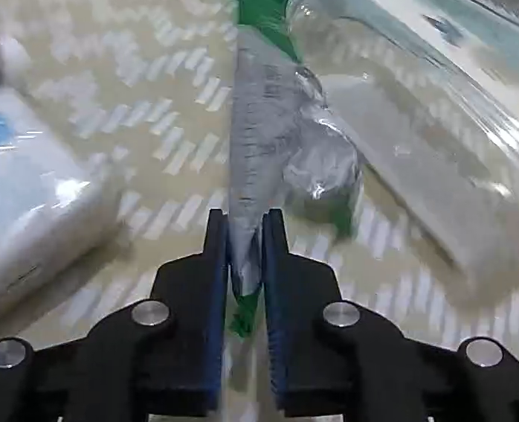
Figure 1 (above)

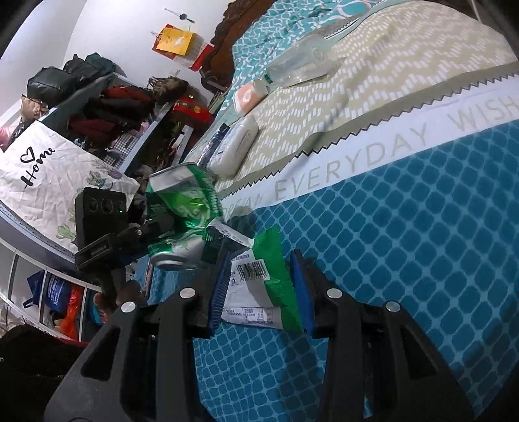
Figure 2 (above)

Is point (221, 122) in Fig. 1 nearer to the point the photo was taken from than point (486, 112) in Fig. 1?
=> No.
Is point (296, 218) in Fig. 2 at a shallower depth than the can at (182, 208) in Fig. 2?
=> Yes.
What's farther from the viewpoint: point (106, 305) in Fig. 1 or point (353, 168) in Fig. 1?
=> Point (353, 168) in Fig. 1 is more distant.
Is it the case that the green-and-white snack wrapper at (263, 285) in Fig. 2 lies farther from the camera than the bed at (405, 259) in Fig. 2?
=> Yes.
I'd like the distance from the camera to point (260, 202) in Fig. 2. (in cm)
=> 20.6 cm, roughly.
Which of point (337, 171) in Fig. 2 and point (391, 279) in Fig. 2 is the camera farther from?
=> The more distant is point (337, 171) in Fig. 2.
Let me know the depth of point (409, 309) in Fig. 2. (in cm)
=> Point (409, 309) in Fig. 2 sits about 6.4 cm away.
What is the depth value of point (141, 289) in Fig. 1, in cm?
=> About 14.8 cm from the camera.
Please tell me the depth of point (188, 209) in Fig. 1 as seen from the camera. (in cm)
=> The depth is 16.7 cm.
